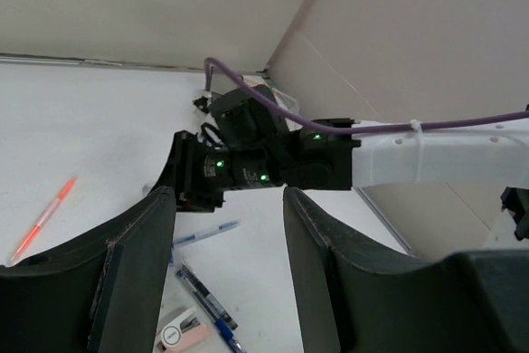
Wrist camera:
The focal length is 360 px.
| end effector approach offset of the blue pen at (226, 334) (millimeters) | 27 |
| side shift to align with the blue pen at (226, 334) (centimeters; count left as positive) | 1.5 |
